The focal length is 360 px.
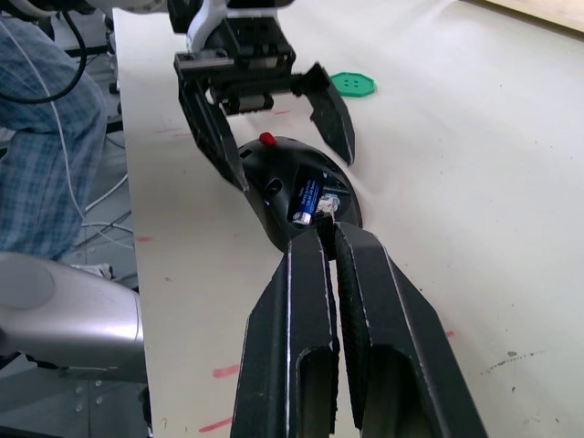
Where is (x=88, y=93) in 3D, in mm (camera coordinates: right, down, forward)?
(-460, -263, 801)

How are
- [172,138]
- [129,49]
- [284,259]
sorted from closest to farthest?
[284,259] → [172,138] → [129,49]

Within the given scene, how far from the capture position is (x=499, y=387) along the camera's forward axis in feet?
0.501

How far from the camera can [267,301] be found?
6.9 centimetres

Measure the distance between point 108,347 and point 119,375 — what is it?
0.064 m

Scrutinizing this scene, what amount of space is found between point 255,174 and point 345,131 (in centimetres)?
7.0

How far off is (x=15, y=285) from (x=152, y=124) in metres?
0.192

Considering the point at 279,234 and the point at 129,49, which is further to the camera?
the point at 129,49

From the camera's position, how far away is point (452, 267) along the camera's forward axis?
0.652 feet

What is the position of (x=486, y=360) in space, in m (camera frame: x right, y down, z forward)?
(0.087, 0.067, 0.161)

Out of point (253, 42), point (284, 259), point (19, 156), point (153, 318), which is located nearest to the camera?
point (284, 259)

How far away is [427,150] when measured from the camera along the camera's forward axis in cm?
27.7

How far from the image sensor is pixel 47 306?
32.8 centimetres

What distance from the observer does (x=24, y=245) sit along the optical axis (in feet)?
2.437

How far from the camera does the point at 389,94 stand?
34.5cm

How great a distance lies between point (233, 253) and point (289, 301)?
0.143 metres

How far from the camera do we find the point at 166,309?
0.178m

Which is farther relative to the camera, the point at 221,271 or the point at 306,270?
the point at 221,271

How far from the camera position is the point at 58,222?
795 millimetres

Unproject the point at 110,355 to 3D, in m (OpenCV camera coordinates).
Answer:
(-0.189, 0.148, 0.368)

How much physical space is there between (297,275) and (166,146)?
0.235 m

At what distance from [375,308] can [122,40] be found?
48.6cm

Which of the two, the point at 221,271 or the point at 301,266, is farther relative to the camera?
the point at 221,271
